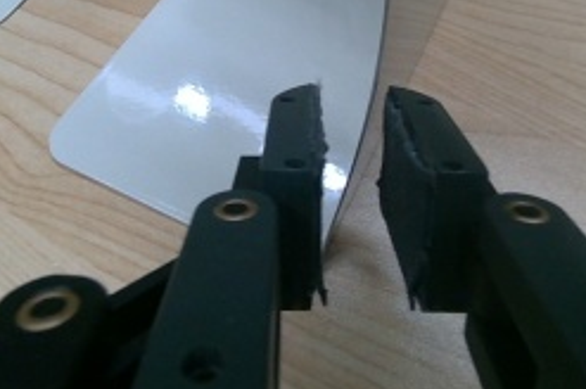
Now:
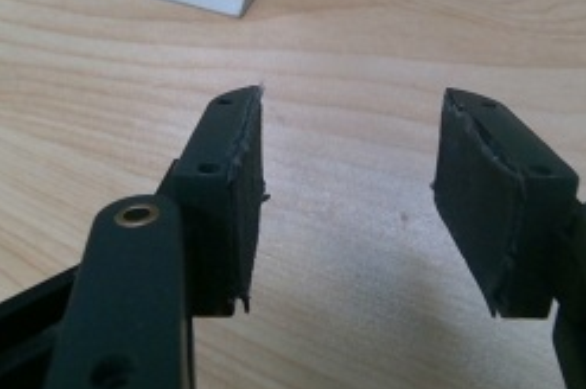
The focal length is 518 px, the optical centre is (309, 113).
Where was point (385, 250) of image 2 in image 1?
out of view
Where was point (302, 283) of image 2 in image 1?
out of view
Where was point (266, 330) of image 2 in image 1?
out of view
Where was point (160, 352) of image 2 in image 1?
on the gripper
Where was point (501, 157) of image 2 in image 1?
on the gripper
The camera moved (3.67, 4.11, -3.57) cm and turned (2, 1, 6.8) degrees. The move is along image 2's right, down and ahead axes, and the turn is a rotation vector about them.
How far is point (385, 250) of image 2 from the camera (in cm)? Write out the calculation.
Same point in image 1: out of view, so can't triangulate
Depth ~ 12.9 cm
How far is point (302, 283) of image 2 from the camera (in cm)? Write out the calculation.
Same point in image 1: out of view, so can't triangulate
Depth ~ 12.6 cm
